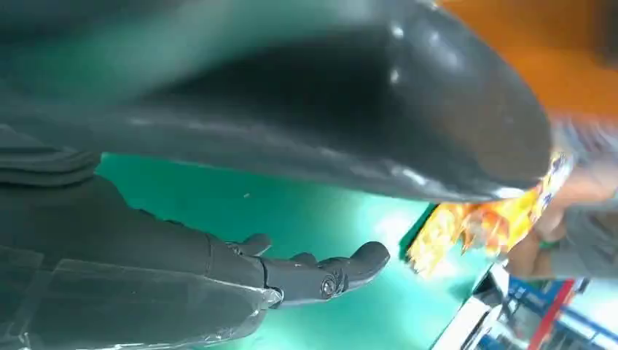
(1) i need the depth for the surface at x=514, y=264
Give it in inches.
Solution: 33.9
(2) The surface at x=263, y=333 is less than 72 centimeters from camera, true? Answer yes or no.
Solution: yes
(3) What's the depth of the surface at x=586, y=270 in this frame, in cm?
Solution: 76.7
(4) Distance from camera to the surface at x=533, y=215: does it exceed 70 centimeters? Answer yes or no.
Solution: no
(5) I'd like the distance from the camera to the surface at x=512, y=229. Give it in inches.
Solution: 20.4
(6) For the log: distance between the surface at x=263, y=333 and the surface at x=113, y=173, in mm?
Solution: 209
